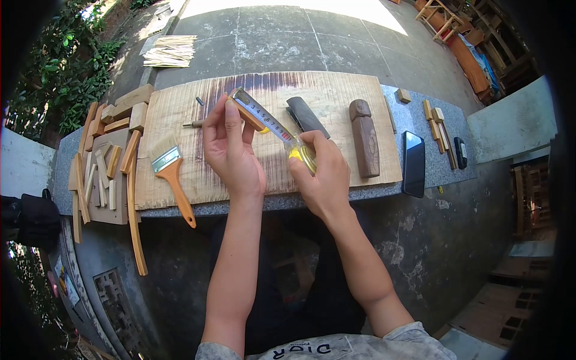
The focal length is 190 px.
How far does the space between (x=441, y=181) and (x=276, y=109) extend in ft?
1.65

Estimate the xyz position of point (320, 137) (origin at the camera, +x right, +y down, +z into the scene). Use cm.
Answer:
(5.4, -6.5, 27.0)

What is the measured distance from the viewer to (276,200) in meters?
0.34

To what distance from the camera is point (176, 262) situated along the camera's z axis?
0.85m

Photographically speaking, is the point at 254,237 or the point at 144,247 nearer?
the point at 254,237

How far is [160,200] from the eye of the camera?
0.974ft

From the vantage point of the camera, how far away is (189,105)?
1.091 ft

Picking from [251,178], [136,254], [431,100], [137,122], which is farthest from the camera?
[431,100]

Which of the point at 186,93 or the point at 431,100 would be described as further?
the point at 431,100

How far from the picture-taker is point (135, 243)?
27.1 centimetres

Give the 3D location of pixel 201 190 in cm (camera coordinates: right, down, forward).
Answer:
(-14.8, 1.7, 30.8)

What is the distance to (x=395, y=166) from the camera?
0.35 meters

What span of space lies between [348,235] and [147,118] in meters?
0.47

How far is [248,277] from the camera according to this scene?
0.863 feet

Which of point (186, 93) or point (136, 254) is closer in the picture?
point (136, 254)

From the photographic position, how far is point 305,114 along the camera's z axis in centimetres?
32.3

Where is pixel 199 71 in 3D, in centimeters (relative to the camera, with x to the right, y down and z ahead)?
(-77.1, -100.2, 134.9)

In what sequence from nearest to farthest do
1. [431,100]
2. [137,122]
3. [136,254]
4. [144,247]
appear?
[136,254] → [137,122] → [431,100] → [144,247]

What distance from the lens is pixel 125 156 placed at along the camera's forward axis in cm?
27.8

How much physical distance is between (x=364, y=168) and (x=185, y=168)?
331 mm

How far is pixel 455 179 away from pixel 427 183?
189 mm

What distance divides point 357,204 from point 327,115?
77.1 centimetres

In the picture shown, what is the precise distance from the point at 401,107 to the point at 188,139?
0.54 m
